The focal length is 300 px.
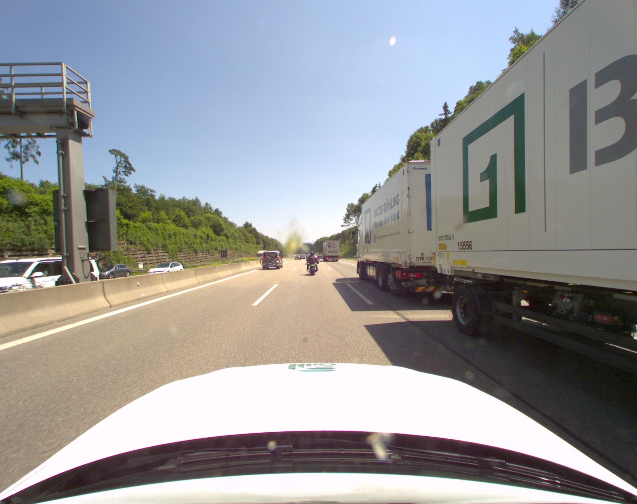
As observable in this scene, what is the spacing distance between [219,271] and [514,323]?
1800 centimetres

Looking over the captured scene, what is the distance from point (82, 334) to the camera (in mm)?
5619

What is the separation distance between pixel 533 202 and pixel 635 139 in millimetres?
1190

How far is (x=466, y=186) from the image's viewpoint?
523cm

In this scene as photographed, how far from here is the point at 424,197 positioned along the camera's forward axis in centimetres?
767

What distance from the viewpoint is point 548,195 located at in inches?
138

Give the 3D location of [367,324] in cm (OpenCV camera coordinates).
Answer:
(102, 152, 633)

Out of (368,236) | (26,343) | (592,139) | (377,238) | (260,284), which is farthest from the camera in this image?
(260,284)

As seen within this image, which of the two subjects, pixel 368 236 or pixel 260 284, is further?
pixel 260 284

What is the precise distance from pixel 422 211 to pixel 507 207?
3503 mm

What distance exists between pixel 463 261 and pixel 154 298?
999 cm

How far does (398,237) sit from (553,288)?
5207 mm

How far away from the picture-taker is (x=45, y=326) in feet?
20.5

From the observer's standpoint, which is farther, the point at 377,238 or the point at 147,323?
the point at 377,238

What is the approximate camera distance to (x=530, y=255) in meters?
3.77

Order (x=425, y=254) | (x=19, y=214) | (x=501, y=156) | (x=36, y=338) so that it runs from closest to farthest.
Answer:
(x=501, y=156)
(x=36, y=338)
(x=425, y=254)
(x=19, y=214)

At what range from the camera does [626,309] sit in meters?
3.04

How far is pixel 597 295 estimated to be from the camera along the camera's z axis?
3577mm

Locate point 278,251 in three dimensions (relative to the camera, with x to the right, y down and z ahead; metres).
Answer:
(-4.13, -0.04, 29.97)

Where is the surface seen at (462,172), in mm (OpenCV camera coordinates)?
(2564, -1410, 5399)

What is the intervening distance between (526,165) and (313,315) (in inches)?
199

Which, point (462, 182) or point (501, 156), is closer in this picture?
point (501, 156)

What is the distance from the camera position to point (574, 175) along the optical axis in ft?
10.3
